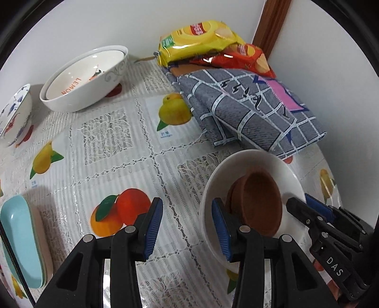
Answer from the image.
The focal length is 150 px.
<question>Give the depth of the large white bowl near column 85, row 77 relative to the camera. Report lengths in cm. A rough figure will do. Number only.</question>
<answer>23</answer>
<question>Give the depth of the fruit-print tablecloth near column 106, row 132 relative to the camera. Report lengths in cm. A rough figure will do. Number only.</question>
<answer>19</answer>
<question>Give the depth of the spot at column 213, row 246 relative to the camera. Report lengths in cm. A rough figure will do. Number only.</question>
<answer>10</answer>
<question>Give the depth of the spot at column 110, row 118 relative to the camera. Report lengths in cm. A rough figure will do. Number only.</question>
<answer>20</answer>
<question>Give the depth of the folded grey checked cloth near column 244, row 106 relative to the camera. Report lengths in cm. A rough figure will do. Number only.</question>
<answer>15</answer>
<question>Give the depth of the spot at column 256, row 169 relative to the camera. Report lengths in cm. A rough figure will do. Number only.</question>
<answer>13</answer>
